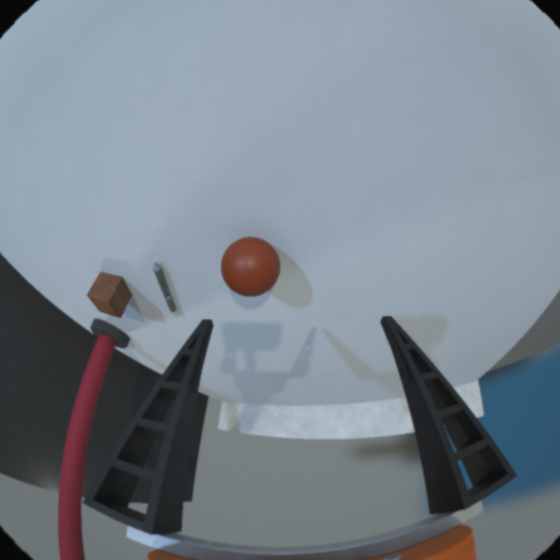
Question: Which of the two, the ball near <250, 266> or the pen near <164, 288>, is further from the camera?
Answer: Comparing the pen near <164, 288> and the ball near <250, 266>, the more distant object is the pen.

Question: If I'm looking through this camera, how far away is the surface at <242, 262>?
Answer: From the lens, the surface at <242, 262> is about 14.4cm away.

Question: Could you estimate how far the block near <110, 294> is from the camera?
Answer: The block near <110, 294> appears at a camera distance of 21.1cm.

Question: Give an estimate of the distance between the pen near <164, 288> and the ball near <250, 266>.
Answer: The ball near <250, 266> lies at a distance from the pen near <164, 288> of about 13.1cm.

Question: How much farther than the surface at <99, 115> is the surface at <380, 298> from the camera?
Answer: The surface at <380, 298> is farther from the camera than the surface at <99, 115> by 12.1cm.

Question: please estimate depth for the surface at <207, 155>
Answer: Looking through the camera, the surface at <207, 155> is about 12.3cm away.

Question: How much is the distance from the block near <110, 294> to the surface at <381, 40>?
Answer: Taking depth into account, the block near <110, 294> and the surface at <381, 40> are 30.9cm apart.

